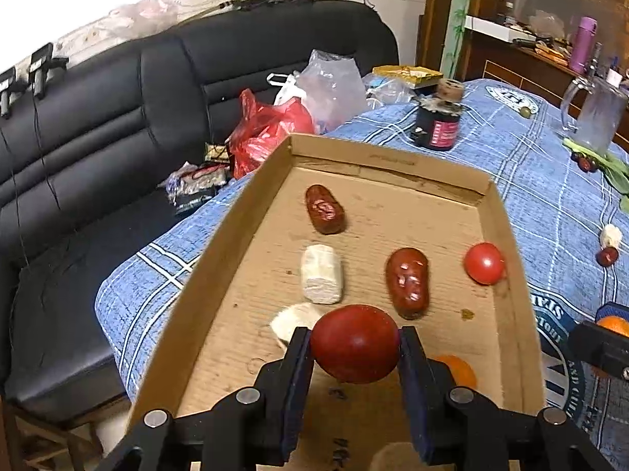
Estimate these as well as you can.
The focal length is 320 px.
Prompt: Which way could the dark red tomato at (355, 343) slide in the image and risk hitting the small tomato at (483, 262), left or right?
Response: right

Prompt: Turn the picture a quarter turn counterclockwise: would the small tomato at (483, 262) be above or below the dark red tomato at (355, 343)?
Response: above

Prompt: If the dark red tomato at (355, 343) and the small tomato at (483, 262) swapped places, would the dark red tomato at (355, 343) look smaller to the camera afterward?
Response: yes

